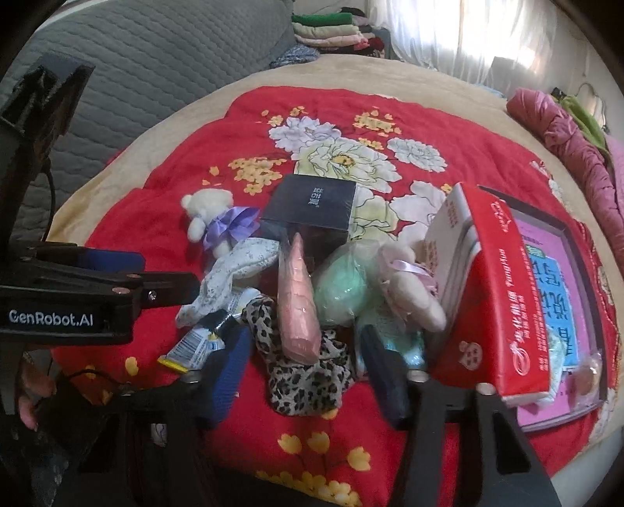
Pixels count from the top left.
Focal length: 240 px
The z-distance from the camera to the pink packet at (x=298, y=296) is 14.8cm.
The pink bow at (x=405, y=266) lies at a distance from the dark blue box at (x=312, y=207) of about 9.2cm.
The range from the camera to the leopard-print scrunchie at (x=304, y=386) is 15.0cm.
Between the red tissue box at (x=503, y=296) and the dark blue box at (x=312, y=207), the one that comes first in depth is the red tissue box.
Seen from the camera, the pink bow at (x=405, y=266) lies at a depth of 14.3cm.
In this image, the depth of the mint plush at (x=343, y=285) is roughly 16.3cm.
